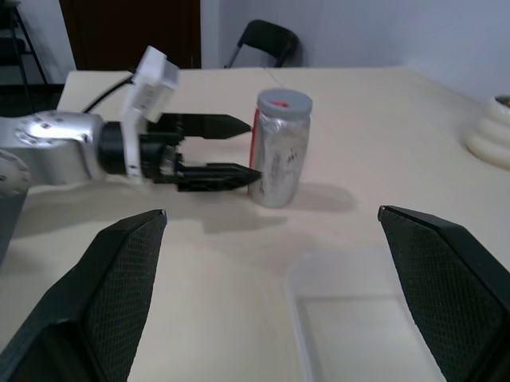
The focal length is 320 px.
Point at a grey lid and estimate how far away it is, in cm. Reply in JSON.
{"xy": [285, 103], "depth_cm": 26.7}
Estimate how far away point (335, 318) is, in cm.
22.6
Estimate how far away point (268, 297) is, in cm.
23.7
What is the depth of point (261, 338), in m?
0.211
